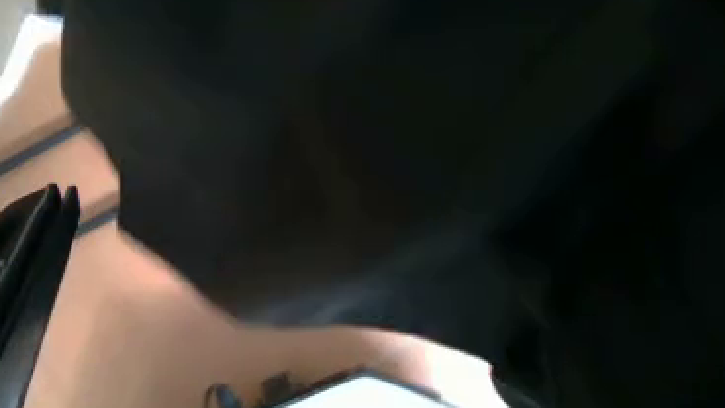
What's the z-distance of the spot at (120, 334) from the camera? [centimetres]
Approx. 107.9 centimetres.
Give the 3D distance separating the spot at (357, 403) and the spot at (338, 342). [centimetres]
Approx. 24.7 centimetres.
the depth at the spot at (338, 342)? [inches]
Approx. 45.1 inches.
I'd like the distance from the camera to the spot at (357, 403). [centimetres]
Approx. 90.2 centimetres.
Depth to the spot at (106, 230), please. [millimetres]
Approx. 1098 millimetres.
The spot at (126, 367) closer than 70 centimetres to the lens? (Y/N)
N.
